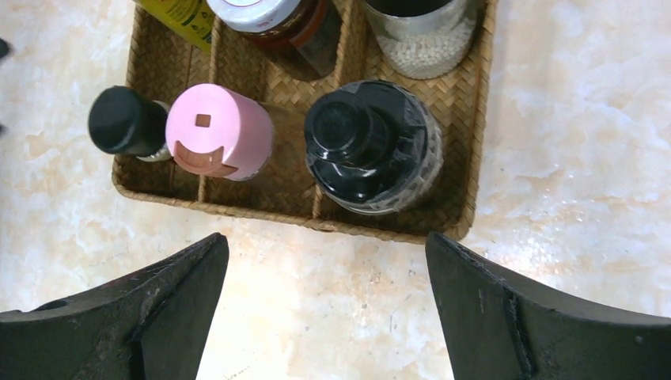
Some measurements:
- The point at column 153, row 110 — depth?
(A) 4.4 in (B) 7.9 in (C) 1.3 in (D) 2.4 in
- (B)
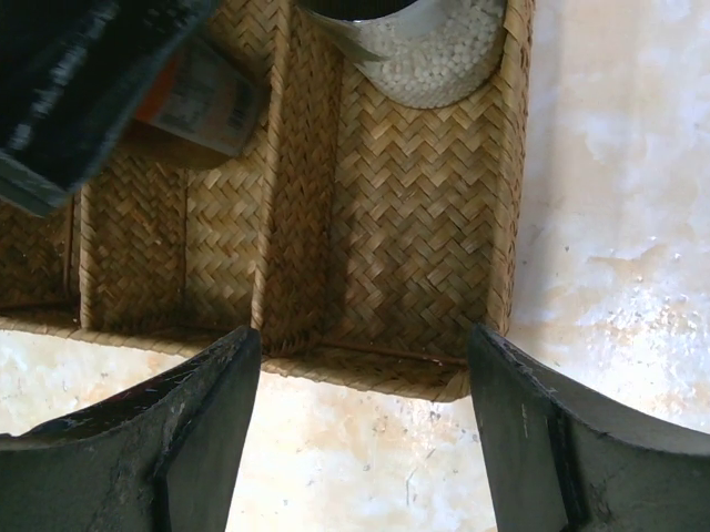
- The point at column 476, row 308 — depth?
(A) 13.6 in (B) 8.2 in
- (B)
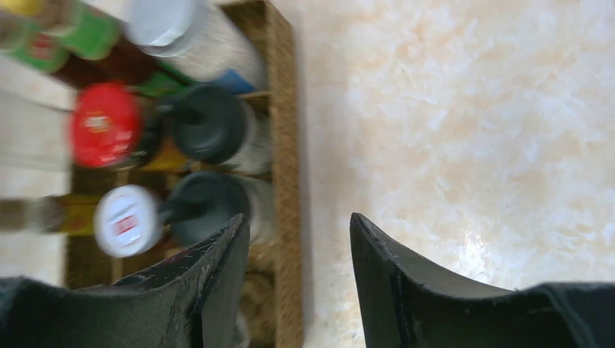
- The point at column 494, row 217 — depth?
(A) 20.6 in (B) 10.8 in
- (B)
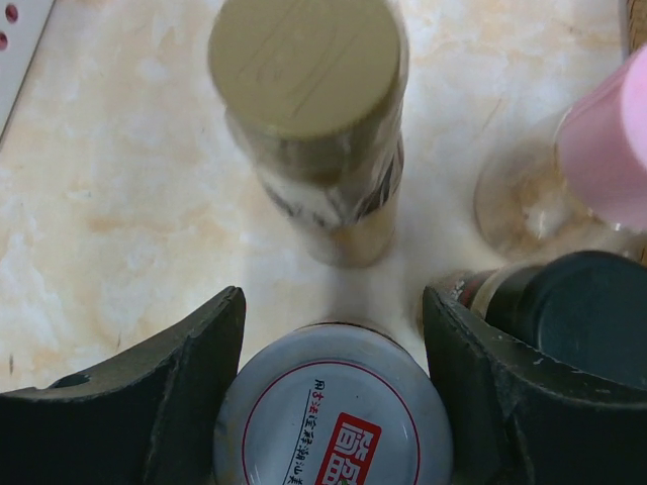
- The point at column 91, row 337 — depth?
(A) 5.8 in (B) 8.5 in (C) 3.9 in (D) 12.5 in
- (B)
